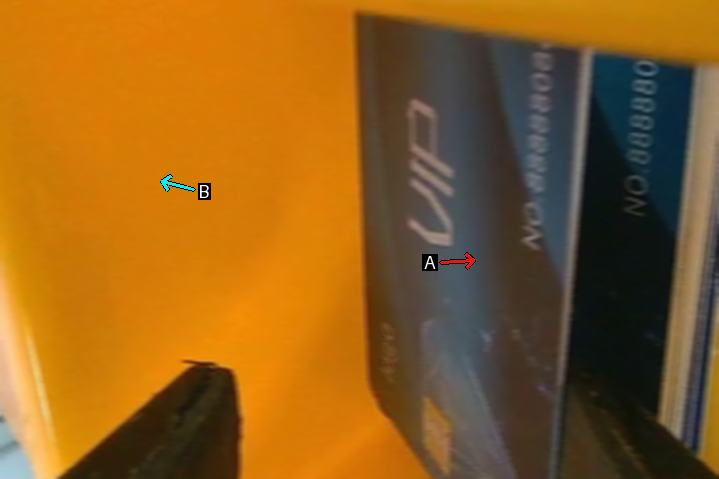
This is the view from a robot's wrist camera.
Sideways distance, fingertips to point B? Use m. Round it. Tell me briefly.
Should be 0.03 m left.
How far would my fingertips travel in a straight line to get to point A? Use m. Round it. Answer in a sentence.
Distance is 0.02 m.
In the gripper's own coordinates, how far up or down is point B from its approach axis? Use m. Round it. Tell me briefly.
Looks like 0.03 m up.
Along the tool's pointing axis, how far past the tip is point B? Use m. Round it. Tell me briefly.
About 0.01 m.
